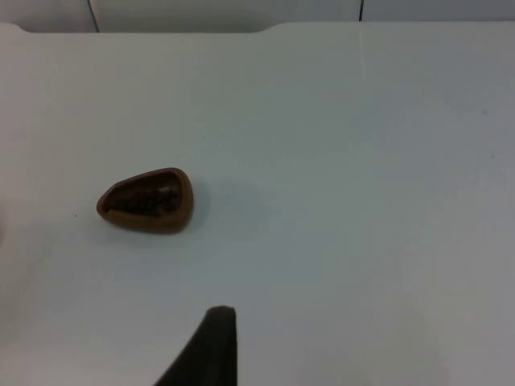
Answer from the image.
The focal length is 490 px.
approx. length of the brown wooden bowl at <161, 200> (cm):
9
